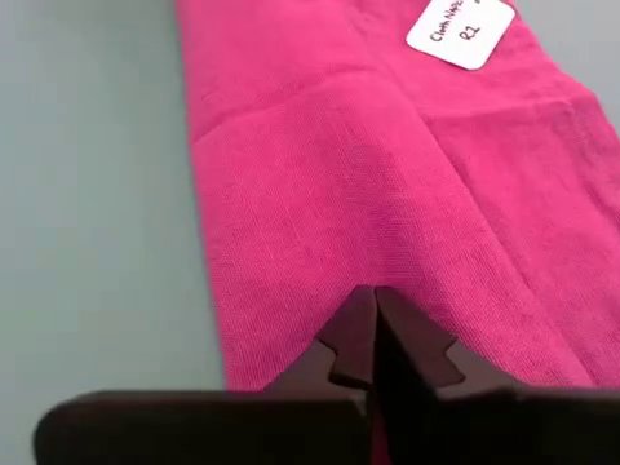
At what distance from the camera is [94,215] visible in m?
0.130

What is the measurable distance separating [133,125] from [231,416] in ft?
0.456

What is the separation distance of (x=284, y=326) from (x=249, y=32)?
4.31 inches

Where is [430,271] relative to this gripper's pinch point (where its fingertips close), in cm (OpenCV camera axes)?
(1.6, -0.9, 0.1)

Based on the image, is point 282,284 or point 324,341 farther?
point 282,284

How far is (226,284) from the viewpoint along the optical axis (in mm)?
117

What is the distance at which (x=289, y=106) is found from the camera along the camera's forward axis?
0.461 feet

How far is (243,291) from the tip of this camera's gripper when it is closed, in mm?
35

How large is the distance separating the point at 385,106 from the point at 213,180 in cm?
6.0

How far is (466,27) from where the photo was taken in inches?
6.54

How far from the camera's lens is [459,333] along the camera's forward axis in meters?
0.102

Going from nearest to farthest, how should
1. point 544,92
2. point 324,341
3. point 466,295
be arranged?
point 324,341
point 466,295
point 544,92

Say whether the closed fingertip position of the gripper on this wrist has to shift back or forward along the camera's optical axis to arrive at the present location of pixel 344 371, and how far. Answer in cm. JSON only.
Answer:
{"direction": "back", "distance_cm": 4.5}

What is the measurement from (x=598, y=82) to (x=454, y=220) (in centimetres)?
10.6

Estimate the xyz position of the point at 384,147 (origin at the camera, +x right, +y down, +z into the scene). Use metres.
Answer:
(0.023, -0.025, 0.126)

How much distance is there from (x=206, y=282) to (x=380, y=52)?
0.358ft

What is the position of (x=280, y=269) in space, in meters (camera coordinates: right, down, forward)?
(-0.008, 0.010, 0.117)

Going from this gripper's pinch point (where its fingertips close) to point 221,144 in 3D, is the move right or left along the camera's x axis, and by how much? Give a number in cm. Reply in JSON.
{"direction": "left", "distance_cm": 4.5}

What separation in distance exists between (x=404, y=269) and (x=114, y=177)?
0.317 ft

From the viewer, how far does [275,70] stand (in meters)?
0.147

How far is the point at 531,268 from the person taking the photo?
4.70 inches

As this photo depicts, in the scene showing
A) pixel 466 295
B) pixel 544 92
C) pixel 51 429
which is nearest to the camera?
pixel 51 429

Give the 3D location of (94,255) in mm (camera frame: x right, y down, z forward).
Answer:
(-62, 7, 124)

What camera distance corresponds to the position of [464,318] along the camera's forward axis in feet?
0.341

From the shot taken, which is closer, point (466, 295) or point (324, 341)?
point (324, 341)

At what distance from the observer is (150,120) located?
0.499ft
